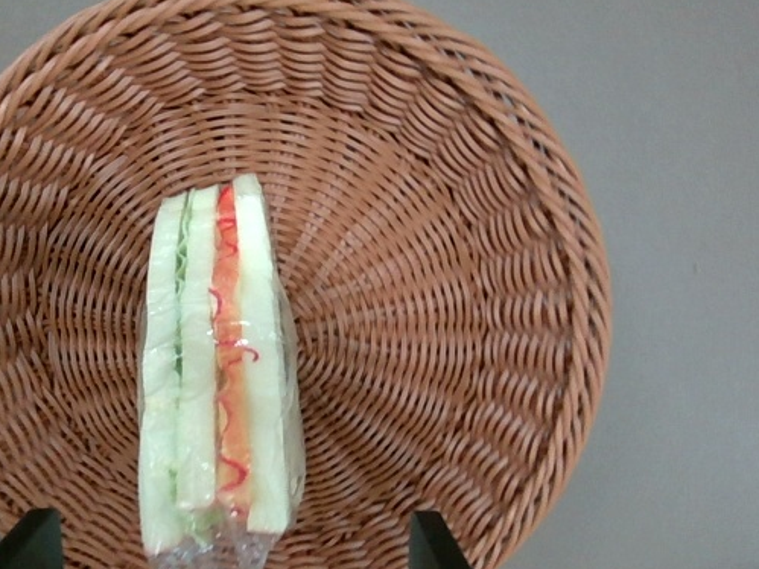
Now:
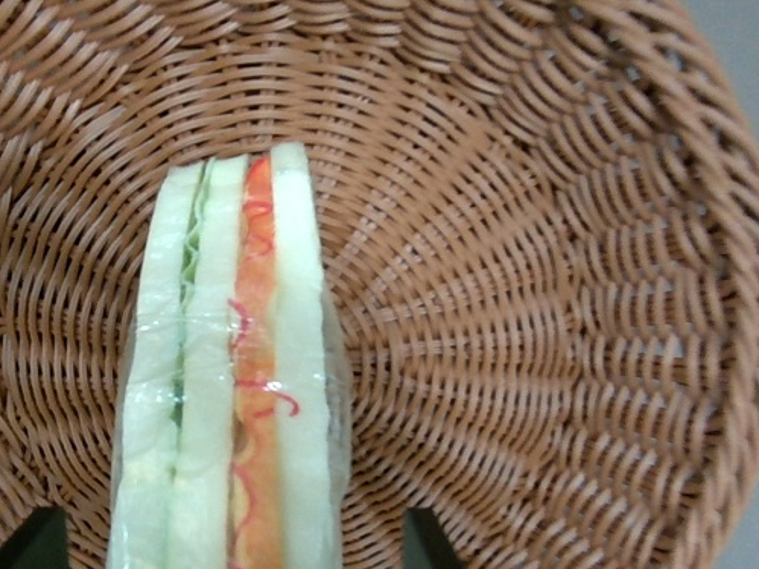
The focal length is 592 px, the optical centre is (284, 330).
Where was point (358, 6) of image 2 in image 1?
[288, 71]
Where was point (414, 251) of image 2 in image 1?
[347, 245]
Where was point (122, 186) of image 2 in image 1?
[129, 214]
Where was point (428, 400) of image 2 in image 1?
[369, 356]
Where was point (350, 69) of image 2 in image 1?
[289, 115]
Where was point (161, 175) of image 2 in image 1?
[157, 204]
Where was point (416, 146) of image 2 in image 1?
[342, 167]
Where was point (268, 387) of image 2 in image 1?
[237, 344]
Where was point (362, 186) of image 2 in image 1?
[305, 200]
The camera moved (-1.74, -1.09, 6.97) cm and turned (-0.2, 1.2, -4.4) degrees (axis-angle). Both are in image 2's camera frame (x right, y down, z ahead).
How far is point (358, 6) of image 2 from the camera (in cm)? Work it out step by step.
Same point in image 1: (288, 71)
Lens distortion: small
Without the rotation = (288, 71) rotated by (0.2, -1.2, 4.4) degrees = (296, 69)
Parallax in y = 69 - 6 = 63 px
Pixels from centre = 69 - 330 = -261 px
Depth = (focal length * move down - pixels from centre * move ahead) / parallax = (592 * (-1.09) - (-261) * 6.97) / 63 = (-645.28 - (-1819.17)) / 63 = 1173.89 / 63 = 18.6 cm
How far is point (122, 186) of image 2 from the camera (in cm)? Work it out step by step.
Same point in image 1: (129, 214)
Lens distortion: small
Without the rotation = (129, 214) rotated by (0.2, -1.2, 4.4) degrees = (125, 199)
Parallax in y = 199 - 186 = 13 px
Pixels from centre = 199 - 330 = -131 px
Depth = (focal length * move down - pixels from centre * move ahead) / parallax = (592 * (-1.09) - (-131) * 6.97) / 13 = (-645.28 - (-913.07)) / 13 = 267.79 / 13 = 20.6 cm
